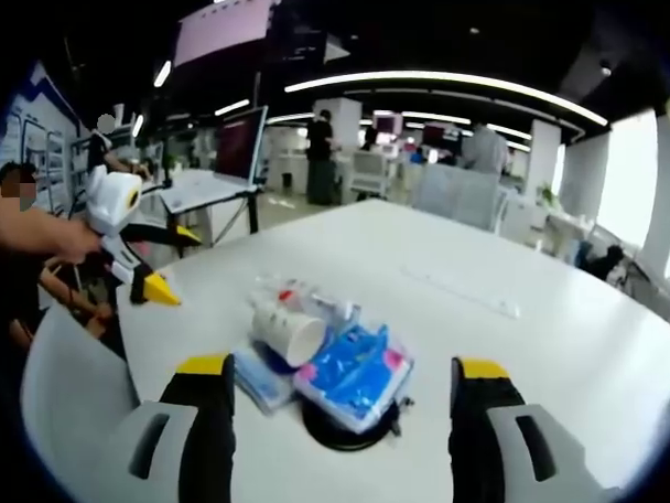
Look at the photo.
Check whether the distance from the camera to pixel [144, 234] exceeds 16 cm.
Yes
Give the depth of pixel [320, 91] relative to the camera. I need it in centimetres. Roughly is fine. Number only.
467
What's the depth to pixel [411, 324] (centimetres)? Roughly is fine. Number only.
38
For this image, determine the depth of pixel [252, 232]. I need it in centimetres. Roughly is fine. Number only.
86
